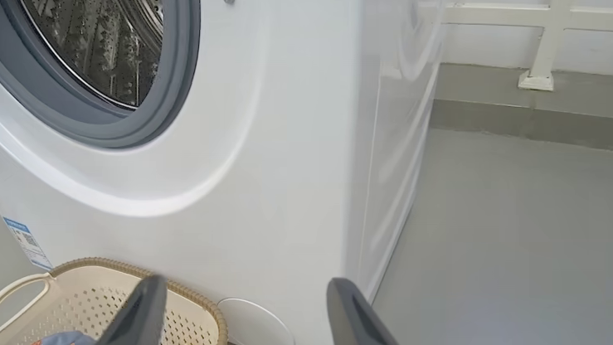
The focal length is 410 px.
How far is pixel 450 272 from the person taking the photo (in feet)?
2.135

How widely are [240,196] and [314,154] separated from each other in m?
0.086

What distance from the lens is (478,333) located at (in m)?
0.553

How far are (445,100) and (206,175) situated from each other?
75.2 cm

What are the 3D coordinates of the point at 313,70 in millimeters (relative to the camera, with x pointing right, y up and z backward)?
(3, 64, -276)

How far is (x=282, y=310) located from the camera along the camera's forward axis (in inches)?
16.61

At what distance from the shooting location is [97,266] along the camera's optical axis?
0.490m

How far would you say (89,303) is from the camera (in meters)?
0.506

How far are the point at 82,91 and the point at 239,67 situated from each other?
26.8cm

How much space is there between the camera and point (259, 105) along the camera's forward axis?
305 millimetres

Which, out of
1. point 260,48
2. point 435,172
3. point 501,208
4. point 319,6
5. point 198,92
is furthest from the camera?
point 435,172

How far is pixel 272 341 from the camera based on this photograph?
0.460 meters

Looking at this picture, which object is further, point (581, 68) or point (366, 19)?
point (581, 68)

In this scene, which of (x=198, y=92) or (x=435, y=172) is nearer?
(x=198, y=92)

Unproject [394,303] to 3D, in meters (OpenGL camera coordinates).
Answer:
(0.124, -0.186, -0.596)

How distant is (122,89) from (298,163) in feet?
0.910

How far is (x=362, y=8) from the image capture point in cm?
25.3

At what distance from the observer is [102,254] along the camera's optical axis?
0.512 metres

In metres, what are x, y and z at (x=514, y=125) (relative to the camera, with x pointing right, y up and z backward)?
(0.434, 0.094, -0.971)

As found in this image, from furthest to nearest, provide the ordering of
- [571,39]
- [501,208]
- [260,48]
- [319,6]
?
[571,39] > [501,208] > [260,48] > [319,6]

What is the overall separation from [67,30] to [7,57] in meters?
0.093

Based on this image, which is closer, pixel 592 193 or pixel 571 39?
pixel 592 193

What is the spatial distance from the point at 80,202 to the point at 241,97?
0.934 feet
